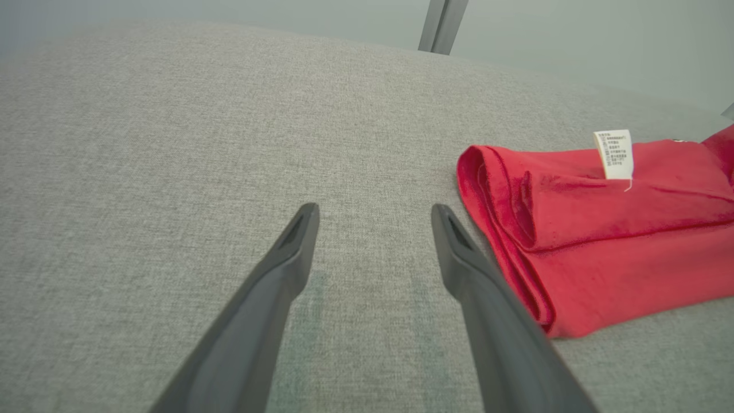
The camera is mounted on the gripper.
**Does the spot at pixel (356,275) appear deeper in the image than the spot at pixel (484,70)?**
No.

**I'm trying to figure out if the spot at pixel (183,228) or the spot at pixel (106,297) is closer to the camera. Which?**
The spot at pixel (106,297).

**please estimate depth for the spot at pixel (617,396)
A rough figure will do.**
118 mm.

